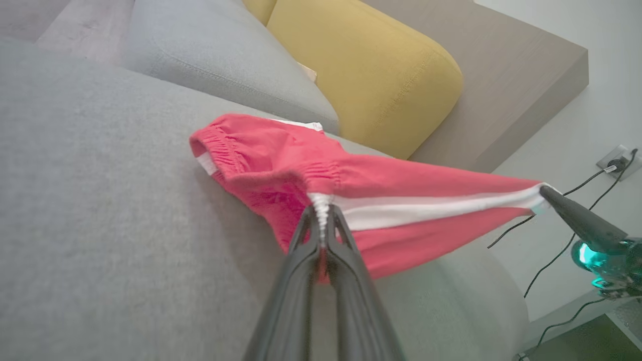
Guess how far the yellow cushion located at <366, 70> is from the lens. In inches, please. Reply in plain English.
The yellow cushion located at <366, 70> is at a depth of 32.0 inches.

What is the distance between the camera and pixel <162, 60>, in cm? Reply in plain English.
From the lens, pixel <162, 60> is about 47.3 centimeters away.

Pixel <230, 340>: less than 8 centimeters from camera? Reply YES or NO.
NO

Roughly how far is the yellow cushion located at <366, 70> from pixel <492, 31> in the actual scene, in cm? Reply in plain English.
The yellow cushion located at <366, 70> and pixel <492, 31> are 46.6 centimeters apart.

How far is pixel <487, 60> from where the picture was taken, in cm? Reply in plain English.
Pixel <487, 60> lies at roughly 82.1 centimeters from the camera.

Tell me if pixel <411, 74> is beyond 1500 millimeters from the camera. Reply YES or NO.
NO

